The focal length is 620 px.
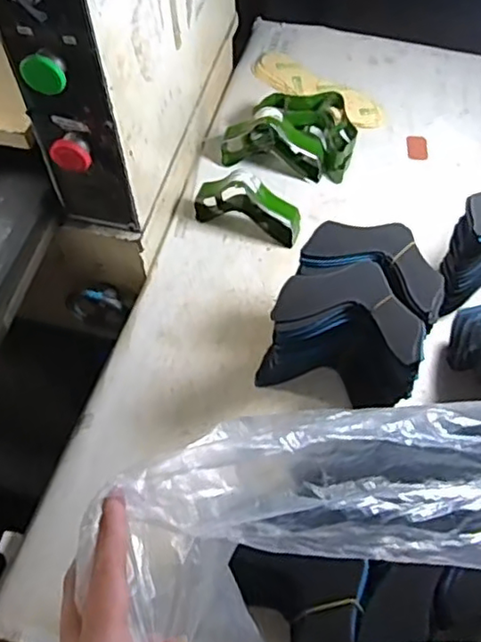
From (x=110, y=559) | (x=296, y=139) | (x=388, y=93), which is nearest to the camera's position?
(x=110, y=559)

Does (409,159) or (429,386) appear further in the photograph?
(409,159)

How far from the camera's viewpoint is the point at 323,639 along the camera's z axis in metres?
0.596

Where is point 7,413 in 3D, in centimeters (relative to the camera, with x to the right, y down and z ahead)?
(-42.9, 15.6, 119.9)

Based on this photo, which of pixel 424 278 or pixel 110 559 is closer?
pixel 110 559

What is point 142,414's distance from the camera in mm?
738

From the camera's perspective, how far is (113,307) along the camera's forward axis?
838mm

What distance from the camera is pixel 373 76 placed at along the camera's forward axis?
1.038 metres

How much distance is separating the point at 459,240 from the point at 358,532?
1.349 ft

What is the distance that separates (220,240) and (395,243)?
276mm

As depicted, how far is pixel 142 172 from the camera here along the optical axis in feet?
2.292

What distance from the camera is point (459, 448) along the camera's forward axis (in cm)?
46.1

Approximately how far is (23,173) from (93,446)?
323 mm

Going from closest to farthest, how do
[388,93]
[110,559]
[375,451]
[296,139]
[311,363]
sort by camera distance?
[110,559] < [375,451] < [311,363] < [296,139] < [388,93]

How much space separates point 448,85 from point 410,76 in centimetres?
6.8

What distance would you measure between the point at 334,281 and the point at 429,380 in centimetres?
19.4

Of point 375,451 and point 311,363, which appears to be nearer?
point 375,451

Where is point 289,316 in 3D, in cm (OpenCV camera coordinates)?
(5.0, -1.1, 63.3)

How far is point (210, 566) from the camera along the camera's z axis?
41.6cm

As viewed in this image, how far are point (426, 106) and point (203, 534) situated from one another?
811 millimetres

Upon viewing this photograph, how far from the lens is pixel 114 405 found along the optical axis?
29.16 inches

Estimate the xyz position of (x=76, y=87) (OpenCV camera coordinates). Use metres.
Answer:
(-0.153, -0.220, 0.548)

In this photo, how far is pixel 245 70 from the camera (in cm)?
103.3
